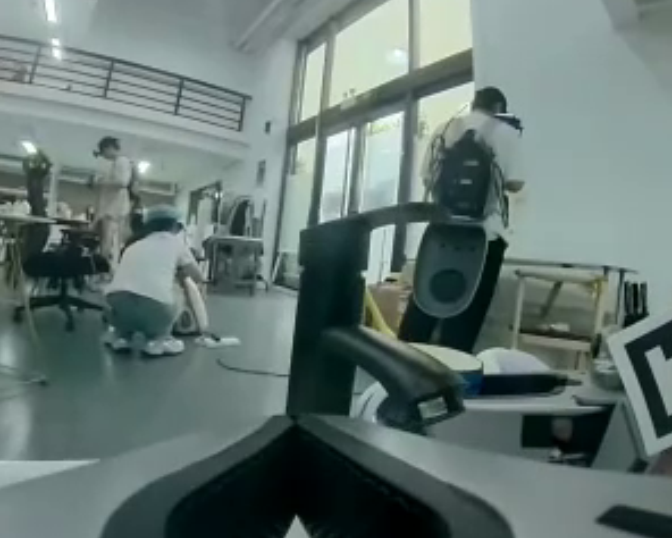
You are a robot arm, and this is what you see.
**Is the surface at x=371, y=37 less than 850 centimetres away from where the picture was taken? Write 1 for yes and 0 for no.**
1

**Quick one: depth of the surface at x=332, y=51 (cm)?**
I'd say 461.8 centimetres.

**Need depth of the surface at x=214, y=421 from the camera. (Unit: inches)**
That's 44.3 inches.

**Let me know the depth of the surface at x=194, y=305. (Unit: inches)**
It's about 82.3 inches away.

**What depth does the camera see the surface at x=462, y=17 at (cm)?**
Estimated at 299.4 centimetres.

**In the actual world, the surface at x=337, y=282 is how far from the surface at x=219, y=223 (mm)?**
Around 5494 millimetres, point to point.

